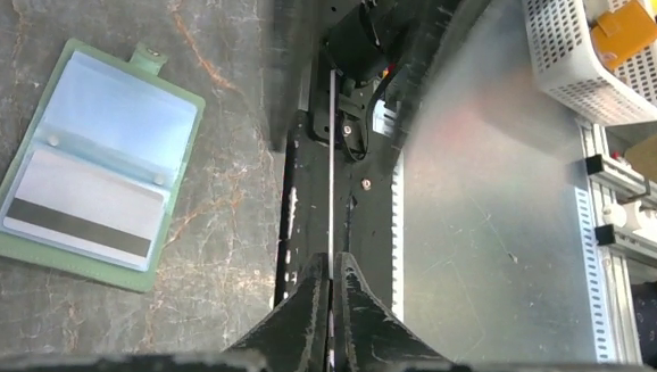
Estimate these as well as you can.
**Question:** Pick the farther one: the spot at (43, 218) or the spot at (93, 9).
**Answer:** That would be the spot at (93, 9).

**Question:** How far is the spot at (637, 294) from me, looking through this camera?
**Answer:** 0.768 m from the camera.

**Question:** Between the spot at (48, 327) and the spot at (465, 133), which is at greater depth?
**Answer:** The farther one is the spot at (465, 133).

**Question:** For this image, is the spot at (169, 270) less than 0.55 m away from the camera?
**Answer:** Yes

**Question:** Distance from the spot at (102, 129) to the spot at (48, 327)?
**Answer:** Straight line: 0.133 m.

**Question:** I'm checking: the spot at (102, 129) further than 0.8 m from the camera?
**Answer:** No

